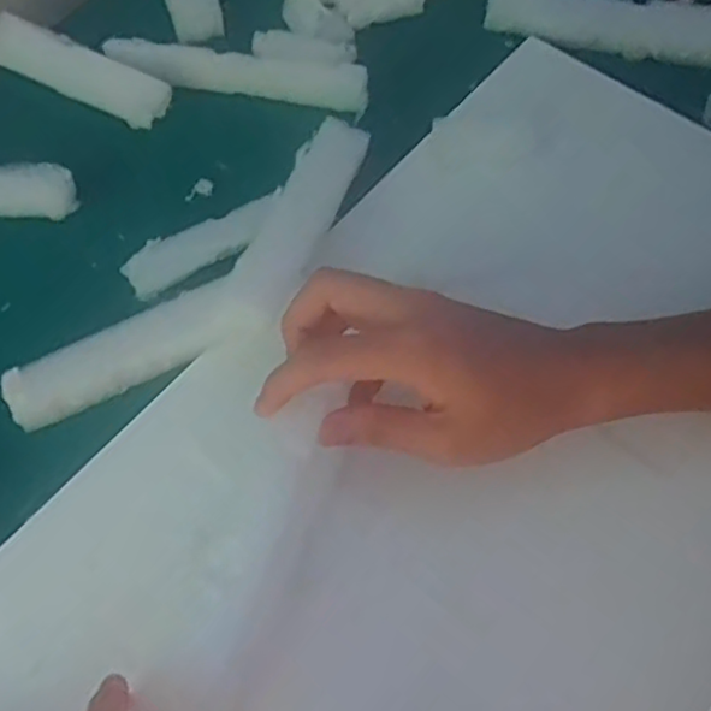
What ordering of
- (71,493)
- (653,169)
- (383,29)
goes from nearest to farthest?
(71,493), (653,169), (383,29)

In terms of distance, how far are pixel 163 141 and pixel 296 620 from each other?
0.311 meters

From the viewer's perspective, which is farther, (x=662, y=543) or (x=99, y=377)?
(x=99, y=377)

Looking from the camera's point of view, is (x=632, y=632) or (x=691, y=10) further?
(x=691, y=10)

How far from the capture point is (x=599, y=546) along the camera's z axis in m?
0.388

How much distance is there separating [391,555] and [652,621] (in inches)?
4.93

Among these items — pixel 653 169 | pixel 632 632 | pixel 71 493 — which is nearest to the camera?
pixel 632 632

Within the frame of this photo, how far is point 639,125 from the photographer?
0.500 metres

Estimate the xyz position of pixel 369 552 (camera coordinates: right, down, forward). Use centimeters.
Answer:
(0.7, 9.5, 38.6)

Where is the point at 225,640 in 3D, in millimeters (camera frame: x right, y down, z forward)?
(-60, 132, 374)

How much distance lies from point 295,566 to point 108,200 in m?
0.257

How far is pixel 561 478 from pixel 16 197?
14.08 inches

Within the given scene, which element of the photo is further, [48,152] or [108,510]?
[48,152]

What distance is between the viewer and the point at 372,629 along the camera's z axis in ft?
1.230

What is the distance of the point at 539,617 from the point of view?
1.244 ft

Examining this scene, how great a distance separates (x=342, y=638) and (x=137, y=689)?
0.094 metres

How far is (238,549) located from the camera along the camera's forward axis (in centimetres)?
39.3

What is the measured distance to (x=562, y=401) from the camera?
0.351 metres

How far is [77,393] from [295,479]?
5.04 inches

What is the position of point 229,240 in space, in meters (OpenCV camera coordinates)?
(-0.073, -0.067, 0.465)

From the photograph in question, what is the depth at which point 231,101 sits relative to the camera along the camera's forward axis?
533 mm

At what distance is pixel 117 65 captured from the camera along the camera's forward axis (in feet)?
1.702

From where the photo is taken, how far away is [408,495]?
0.396 meters
